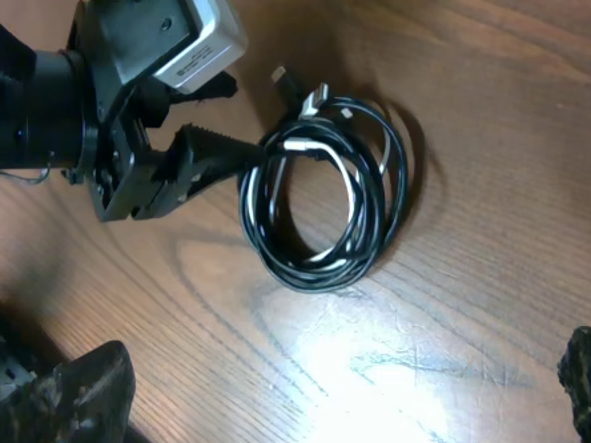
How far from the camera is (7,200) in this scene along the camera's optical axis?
0.49 metres

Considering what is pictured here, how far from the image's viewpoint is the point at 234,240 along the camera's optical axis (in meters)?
0.35

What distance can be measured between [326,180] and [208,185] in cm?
9.2

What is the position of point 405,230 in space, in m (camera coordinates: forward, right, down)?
(0.288, 0.075, 0.006)

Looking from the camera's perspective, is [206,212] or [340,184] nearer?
[340,184]

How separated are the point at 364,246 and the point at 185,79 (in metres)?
0.15

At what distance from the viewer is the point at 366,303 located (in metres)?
0.30

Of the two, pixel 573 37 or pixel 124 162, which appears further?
pixel 573 37

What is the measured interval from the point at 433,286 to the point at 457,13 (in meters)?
0.18

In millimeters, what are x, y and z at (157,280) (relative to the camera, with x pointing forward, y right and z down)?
(385, -118, 51)

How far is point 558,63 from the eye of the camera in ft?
0.82

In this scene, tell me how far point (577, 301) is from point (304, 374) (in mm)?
187

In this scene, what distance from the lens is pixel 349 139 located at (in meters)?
0.29

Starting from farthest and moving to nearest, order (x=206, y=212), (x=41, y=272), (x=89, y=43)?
(x=41, y=272), (x=206, y=212), (x=89, y=43)

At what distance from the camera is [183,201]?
10.23 inches

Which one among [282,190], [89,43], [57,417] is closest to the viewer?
[57,417]

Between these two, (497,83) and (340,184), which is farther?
(340,184)

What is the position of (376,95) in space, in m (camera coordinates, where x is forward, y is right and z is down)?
(0.305, 0.058, -0.090)

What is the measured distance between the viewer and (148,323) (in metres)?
0.39

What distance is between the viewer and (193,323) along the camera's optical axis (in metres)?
0.36

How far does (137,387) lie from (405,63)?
34.4 cm

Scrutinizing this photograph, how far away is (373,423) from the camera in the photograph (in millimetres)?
288

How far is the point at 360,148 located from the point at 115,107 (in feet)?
0.49
